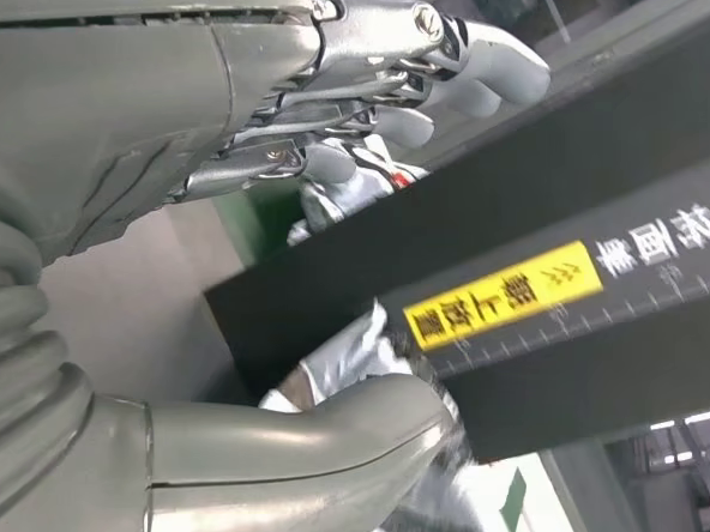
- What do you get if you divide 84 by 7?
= Dividing 84 by 7 gives 12.
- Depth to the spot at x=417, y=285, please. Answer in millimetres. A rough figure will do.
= 268
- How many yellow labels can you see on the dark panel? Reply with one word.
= One
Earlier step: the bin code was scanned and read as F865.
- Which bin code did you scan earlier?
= Bin code F865
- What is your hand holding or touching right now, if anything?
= My thumb is against a crinkled, shiny silver package.
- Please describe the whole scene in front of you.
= A grey robotic hand with metal-jointed fingers reaches in from the left, near some shiny, crinkled packaging. A dark panel with a yellow label, white Chinese characters and a ruler-like scale crosses the view. Bright lights show in the background at the lower right.
